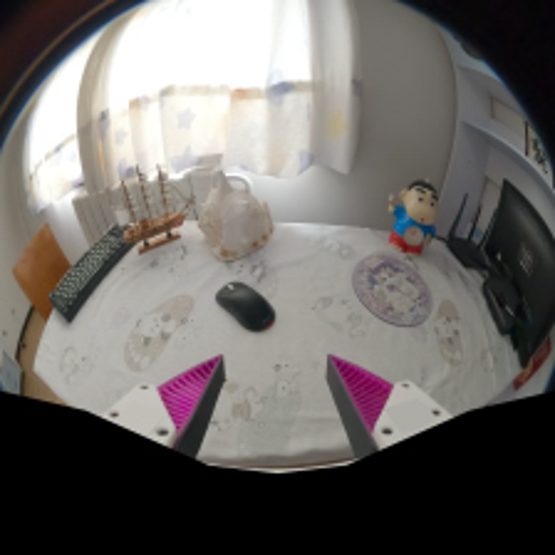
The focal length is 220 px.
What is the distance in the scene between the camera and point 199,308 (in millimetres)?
405

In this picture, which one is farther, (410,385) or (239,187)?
(239,187)

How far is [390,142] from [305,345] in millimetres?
759

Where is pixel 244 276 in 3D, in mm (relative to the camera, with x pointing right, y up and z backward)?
(-74, 1, -476)

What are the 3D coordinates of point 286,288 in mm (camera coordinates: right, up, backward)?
(18, -25, -458)

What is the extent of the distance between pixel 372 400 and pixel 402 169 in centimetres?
88.2

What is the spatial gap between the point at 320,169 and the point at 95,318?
84.4 cm

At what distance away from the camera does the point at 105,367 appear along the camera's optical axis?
0.28 m

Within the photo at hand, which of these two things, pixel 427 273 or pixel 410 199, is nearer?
pixel 410 199

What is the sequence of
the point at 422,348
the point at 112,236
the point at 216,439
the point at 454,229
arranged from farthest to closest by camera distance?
the point at 454,229
the point at 112,236
the point at 422,348
the point at 216,439

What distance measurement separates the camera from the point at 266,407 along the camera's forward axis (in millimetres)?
284

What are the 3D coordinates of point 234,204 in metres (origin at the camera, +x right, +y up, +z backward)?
(-0.096, 0.159, -0.454)

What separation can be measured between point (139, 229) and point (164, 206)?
88 mm

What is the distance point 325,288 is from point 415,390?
380 millimetres

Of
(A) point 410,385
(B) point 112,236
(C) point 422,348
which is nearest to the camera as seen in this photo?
(A) point 410,385

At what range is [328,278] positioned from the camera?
0.48 m

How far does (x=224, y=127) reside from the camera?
0.62 meters

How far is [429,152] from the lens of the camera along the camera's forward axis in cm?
59.0

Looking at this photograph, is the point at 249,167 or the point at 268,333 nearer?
the point at 268,333

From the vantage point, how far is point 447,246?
612 millimetres

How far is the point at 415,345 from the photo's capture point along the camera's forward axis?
0.36m

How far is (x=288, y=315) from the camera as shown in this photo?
1.344 feet

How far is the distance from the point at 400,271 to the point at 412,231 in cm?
12.7
